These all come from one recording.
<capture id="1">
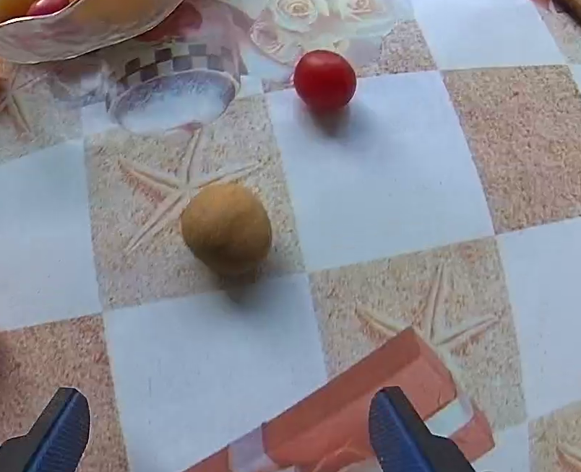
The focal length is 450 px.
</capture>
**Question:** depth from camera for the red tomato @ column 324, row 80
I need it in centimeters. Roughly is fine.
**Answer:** 13

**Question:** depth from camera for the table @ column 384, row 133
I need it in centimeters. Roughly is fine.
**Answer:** 15

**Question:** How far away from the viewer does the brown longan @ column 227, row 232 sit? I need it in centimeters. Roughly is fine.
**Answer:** 12

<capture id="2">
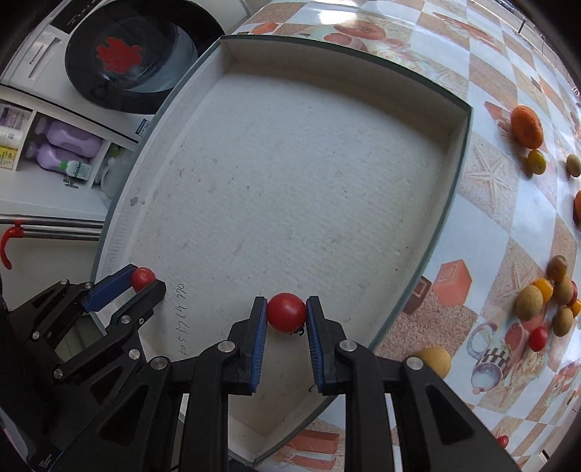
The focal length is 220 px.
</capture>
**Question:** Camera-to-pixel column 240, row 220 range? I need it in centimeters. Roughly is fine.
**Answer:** 15

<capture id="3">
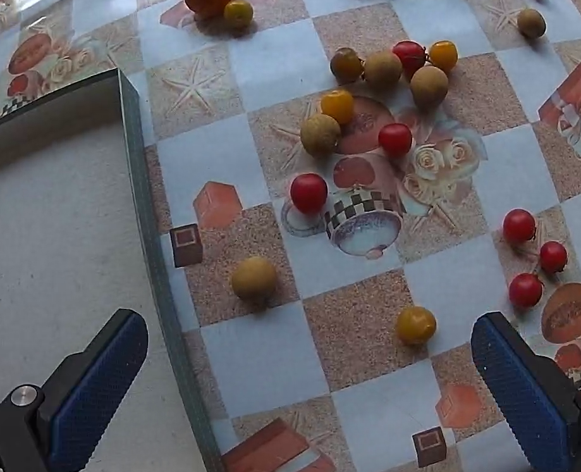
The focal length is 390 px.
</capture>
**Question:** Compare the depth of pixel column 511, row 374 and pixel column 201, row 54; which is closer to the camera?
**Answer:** pixel column 511, row 374

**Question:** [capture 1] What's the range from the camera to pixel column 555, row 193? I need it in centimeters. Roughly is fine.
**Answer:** 14

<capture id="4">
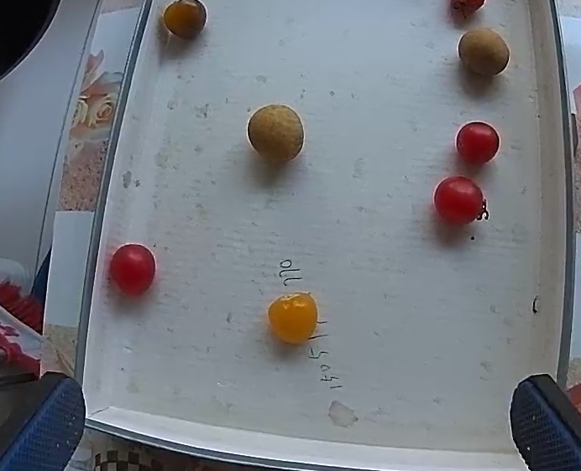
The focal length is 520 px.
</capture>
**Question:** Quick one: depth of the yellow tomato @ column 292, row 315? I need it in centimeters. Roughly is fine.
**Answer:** 22

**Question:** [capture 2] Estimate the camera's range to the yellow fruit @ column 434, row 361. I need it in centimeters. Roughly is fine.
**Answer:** 10

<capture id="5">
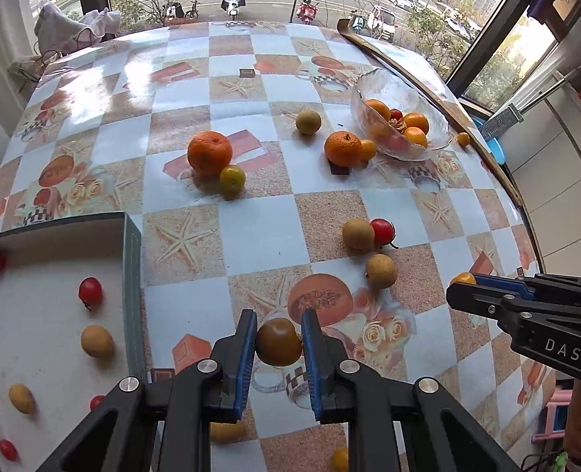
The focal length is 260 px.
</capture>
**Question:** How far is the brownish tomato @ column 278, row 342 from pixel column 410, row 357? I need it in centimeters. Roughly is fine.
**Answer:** 15

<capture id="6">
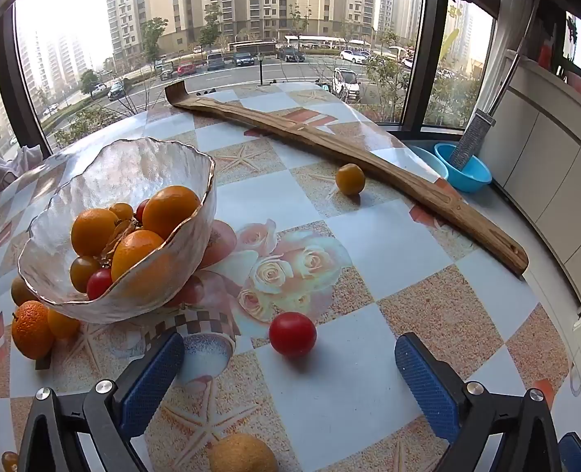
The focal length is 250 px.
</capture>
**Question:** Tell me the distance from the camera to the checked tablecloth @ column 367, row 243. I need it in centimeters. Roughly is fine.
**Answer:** 15

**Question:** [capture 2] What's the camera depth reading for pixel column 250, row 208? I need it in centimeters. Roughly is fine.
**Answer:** 14

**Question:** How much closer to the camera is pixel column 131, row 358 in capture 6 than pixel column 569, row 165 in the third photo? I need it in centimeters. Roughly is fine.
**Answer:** 14

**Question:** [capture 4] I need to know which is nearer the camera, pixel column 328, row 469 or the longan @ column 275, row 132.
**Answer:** pixel column 328, row 469

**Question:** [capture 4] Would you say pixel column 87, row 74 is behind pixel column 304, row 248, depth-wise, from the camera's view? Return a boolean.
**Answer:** True

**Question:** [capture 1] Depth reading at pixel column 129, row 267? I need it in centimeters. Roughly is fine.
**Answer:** 14

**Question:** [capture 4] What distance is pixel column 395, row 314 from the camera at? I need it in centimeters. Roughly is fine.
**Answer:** 23

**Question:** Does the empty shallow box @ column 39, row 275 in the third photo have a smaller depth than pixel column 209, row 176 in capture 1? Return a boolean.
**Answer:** False

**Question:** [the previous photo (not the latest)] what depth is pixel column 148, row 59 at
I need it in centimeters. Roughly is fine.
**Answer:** 28

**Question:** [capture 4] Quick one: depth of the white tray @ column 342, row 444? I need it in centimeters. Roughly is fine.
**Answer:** 22

